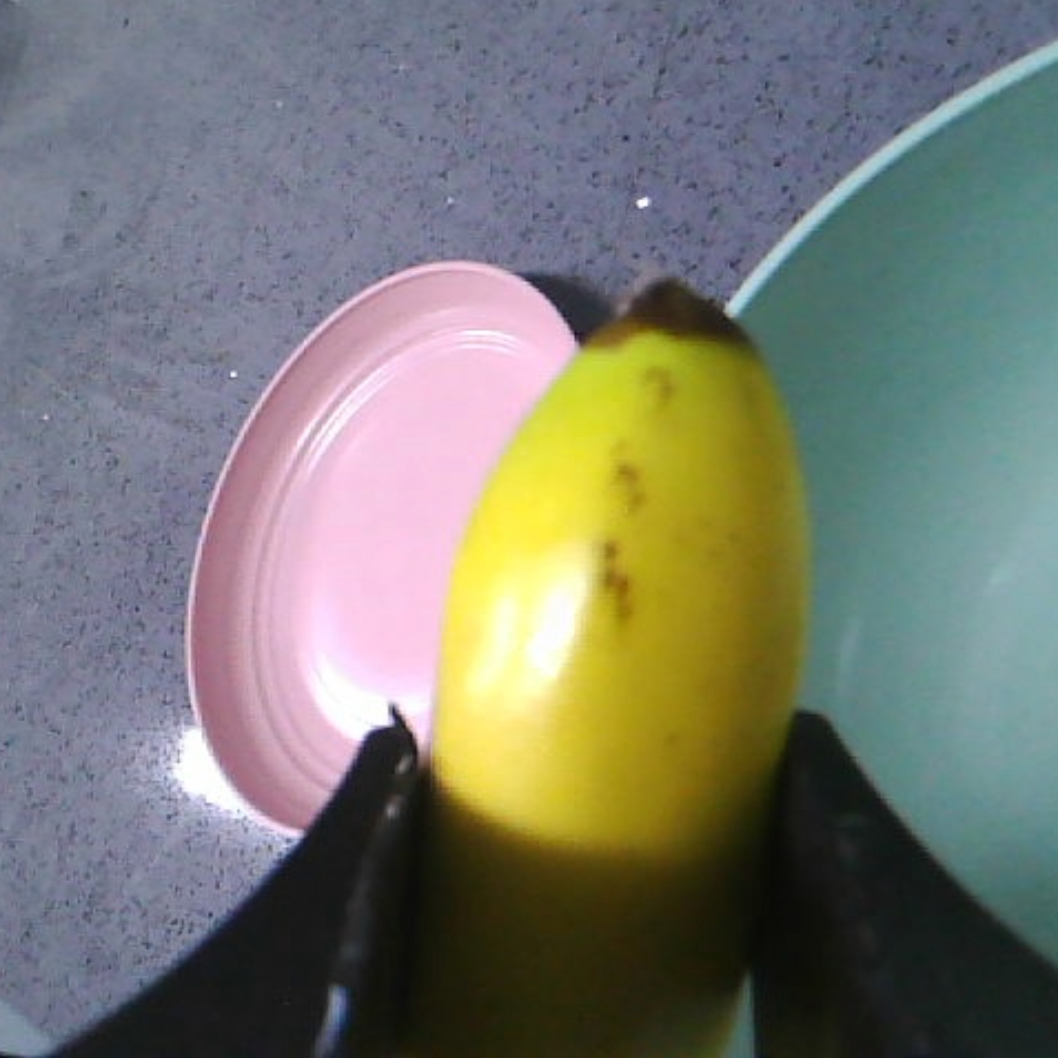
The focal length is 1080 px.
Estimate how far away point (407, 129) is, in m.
0.470
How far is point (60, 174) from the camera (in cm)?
71.6
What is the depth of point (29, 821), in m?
0.477
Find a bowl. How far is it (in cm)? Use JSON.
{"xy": [999, 327], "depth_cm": 21.6}
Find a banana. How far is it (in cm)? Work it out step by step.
Location: (624, 608)
Endpoints: (443, 657), (791, 699)
Apparent size = √((791 - 443)² + (699 - 657)²) = 351 px
Actual size ≈ 3.0 cm
Depth = focal length × actual size / apparent size = 1080 × 3.0 / 351 = 9.2 cm
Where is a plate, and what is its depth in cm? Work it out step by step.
Location: (349, 486)
Endpoints: (247, 803), (454, 262)
Apparent size = √((454 - 247)² + (803 - 262)²) = 579 px
Actual size ≈ 19.6 cm
Depth = focal length × actual size / apparent size = 1080 × 19.6 / 579 = 36.6 cm
